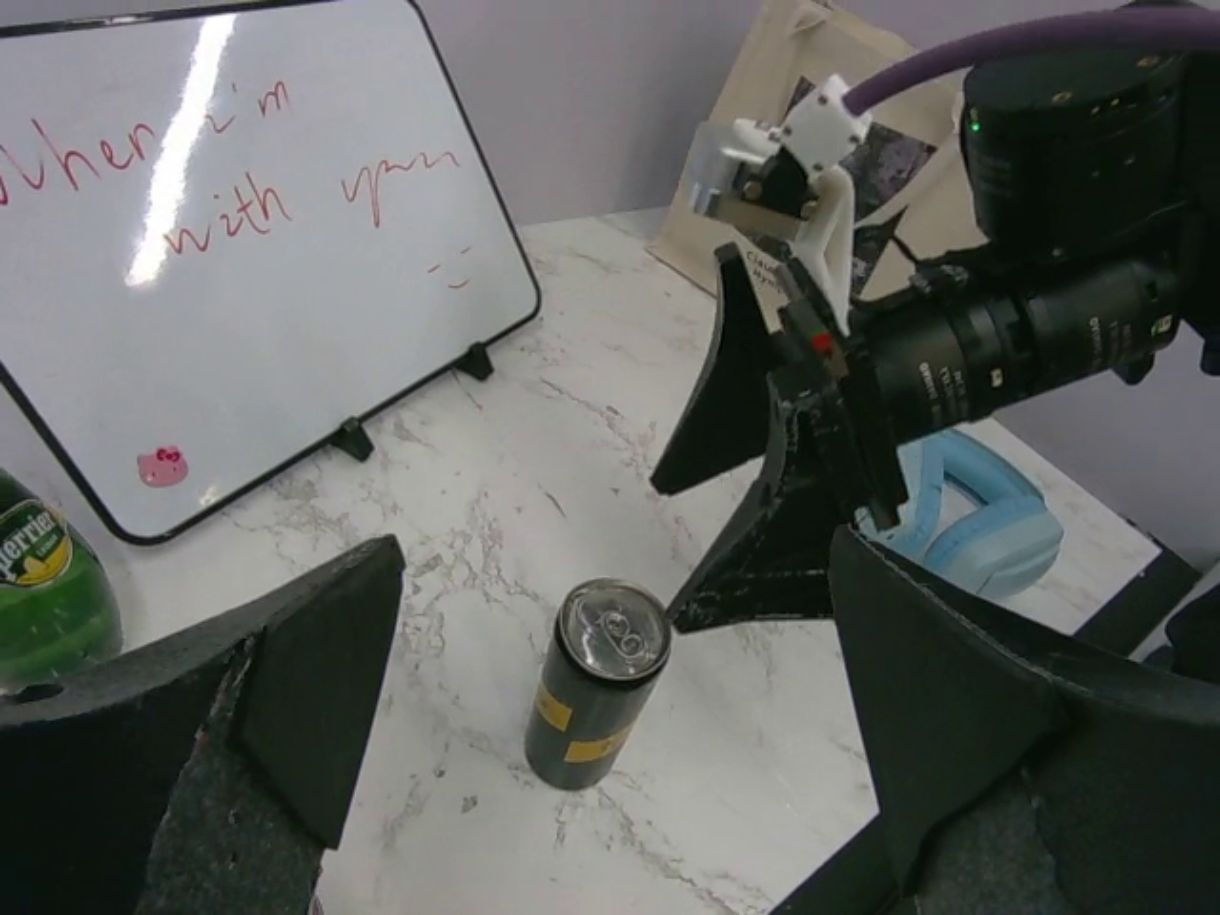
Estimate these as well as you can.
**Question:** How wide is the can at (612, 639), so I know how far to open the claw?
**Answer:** 53 millimetres

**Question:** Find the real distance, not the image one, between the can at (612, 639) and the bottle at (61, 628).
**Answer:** 282 millimetres

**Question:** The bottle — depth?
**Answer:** 375 millimetres

